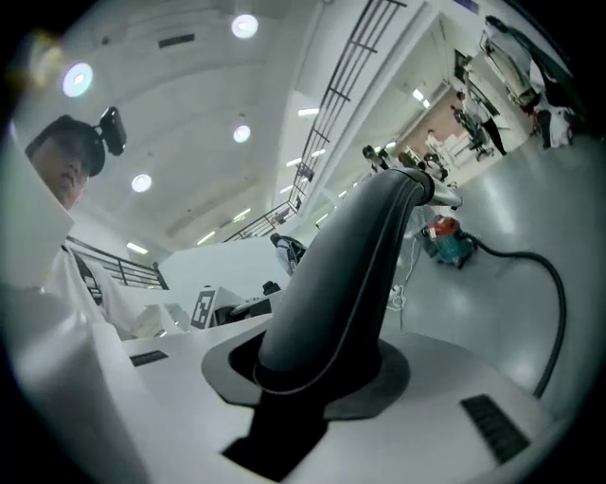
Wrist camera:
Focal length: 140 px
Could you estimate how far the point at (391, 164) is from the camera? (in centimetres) 178.5 centimetres
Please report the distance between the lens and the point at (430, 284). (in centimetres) 114.3 centimetres
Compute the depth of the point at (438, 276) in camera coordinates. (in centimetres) 110.7 centimetres
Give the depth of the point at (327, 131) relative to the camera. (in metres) 3.437 metres
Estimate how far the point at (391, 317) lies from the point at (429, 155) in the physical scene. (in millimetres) 4239 millimetres
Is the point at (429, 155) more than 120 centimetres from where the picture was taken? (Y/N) Y
